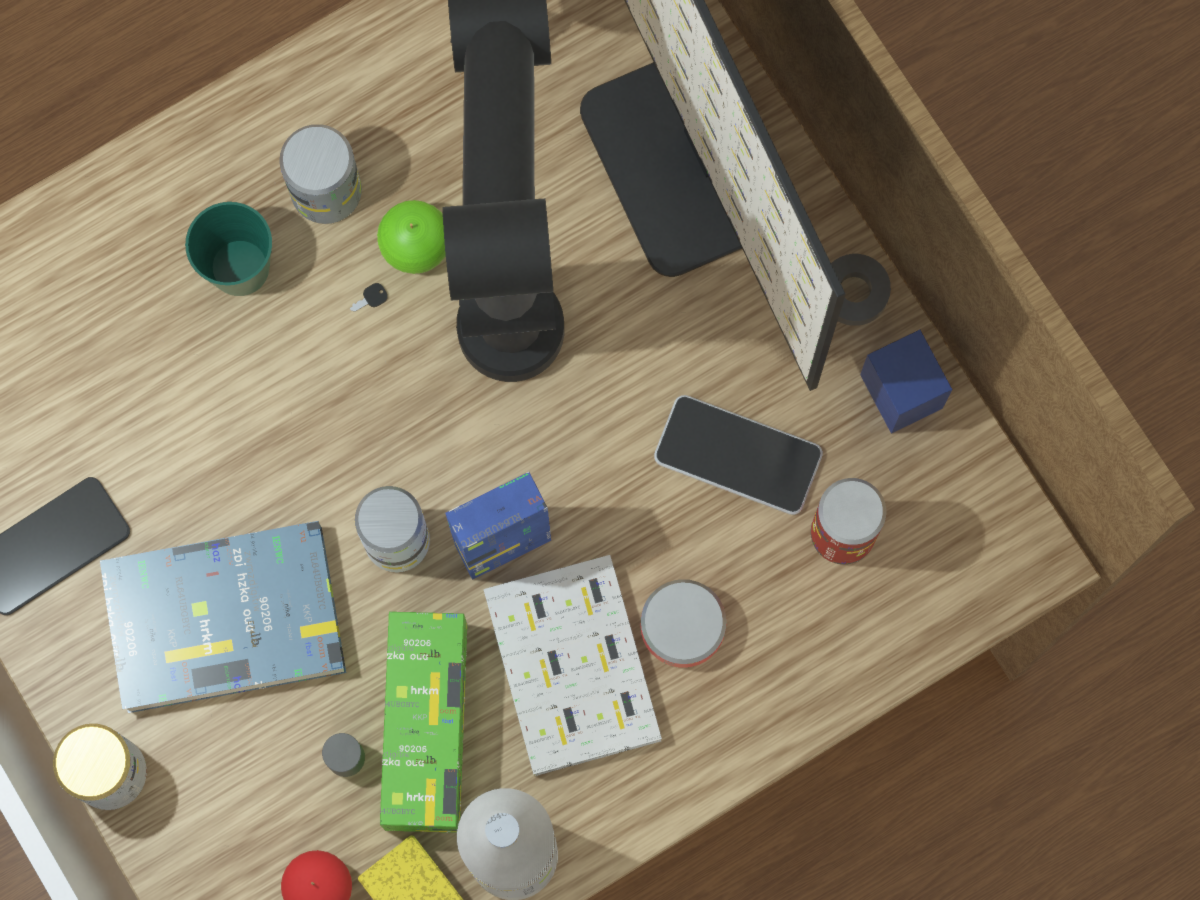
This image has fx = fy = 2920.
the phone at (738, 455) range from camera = 3.0 m
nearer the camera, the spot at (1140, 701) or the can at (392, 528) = The can at (392, 528)
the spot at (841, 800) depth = 3.7 m
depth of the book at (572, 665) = 2.9 m
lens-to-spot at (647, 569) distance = 2.9 m
